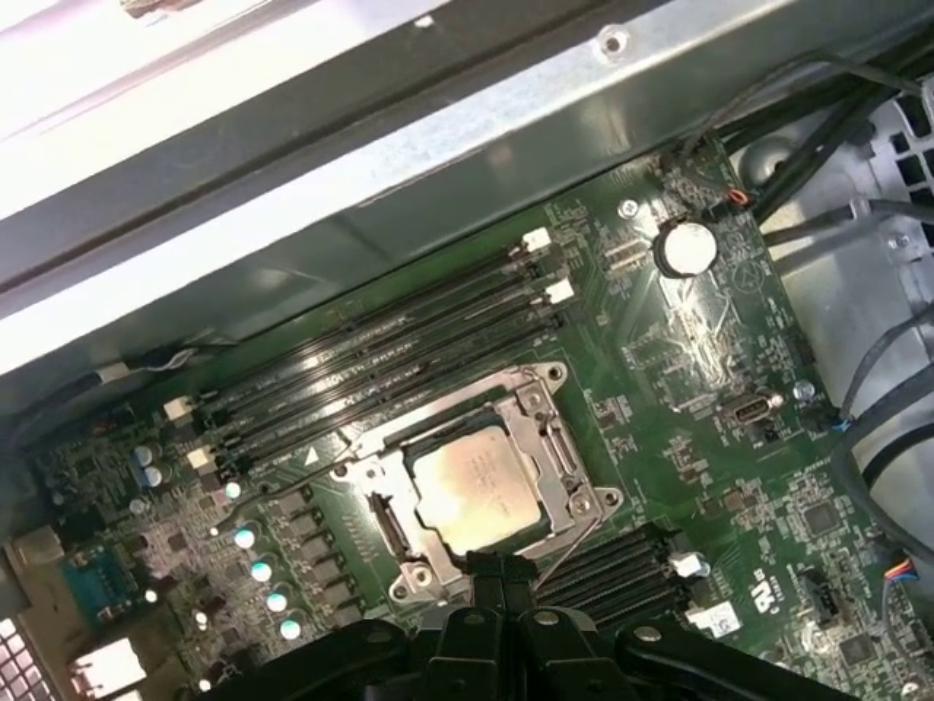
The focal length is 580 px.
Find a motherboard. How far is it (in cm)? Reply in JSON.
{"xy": [581, 390], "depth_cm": 23.2}
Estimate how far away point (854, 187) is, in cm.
24.2
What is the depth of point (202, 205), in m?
0.079
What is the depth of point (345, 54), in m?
0.077
